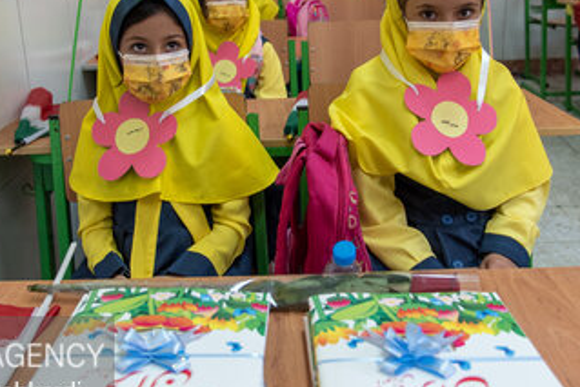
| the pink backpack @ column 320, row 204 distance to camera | 1.24m |
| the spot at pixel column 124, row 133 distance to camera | 1.35m |
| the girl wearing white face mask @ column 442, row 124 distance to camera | 1.32m |
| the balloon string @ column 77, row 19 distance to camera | 1.55m |
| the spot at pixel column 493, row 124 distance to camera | 1.32m |
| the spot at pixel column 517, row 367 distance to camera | 0.81m |
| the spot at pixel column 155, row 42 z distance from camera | 1.32m |
